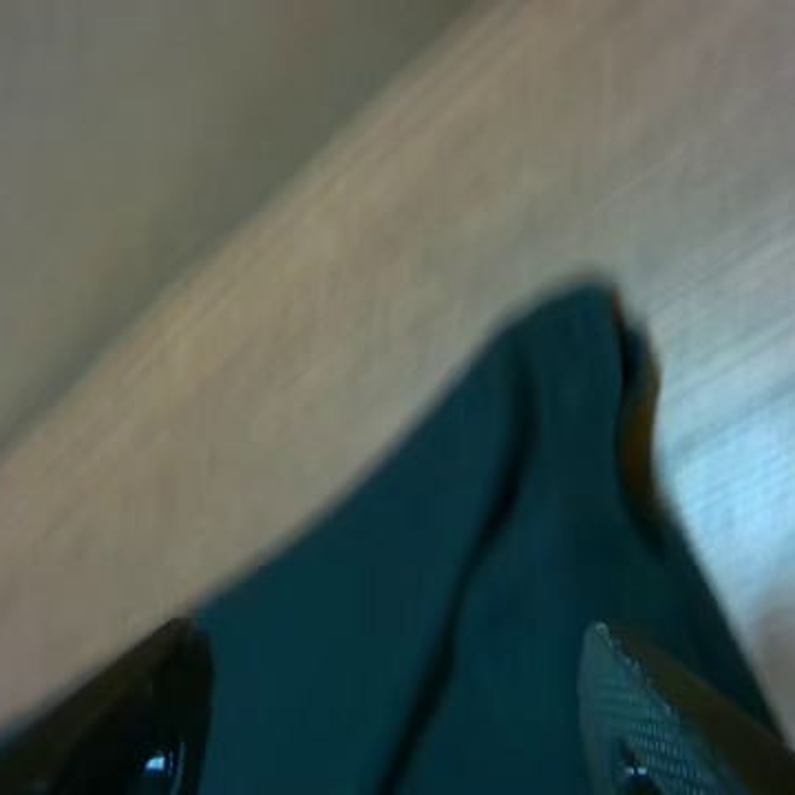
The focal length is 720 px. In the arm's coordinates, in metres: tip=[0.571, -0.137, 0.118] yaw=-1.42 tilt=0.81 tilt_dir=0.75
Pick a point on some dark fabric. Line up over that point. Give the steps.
Dark fabric: pixel (396, 637)
Going straight down, the gripper lands at: (612, 604)
Offset right in the picture: about -0.069 m
Offset up in the picture: about -0.013 m
Picture right, in the arm's axes = (cos(yaw), sin(yaw)) = (cos(-1.42), sin(-1.42)) = (0.150, -0.989)
Picture up, in the arm's axes = (-sin(yaw), cos(yaw)) = (0.989, 0.150)
Move = offset right * picture right + offset up * picture up = -0.069 * (0.150, -0.989) + (-0.013) * (0.989, 0.150) = (-0.023, 0.066) m
New position = tip + move = (0.571, -0.137) + (-0.023, 0.066) = (0.548, -0.071) m
Length of the move = sqrt((-0.023)^2 + 0.066^2) = 0.070 m
Lined up to begin with (within 0.02 m)? 0.070 >= 0.02, so no
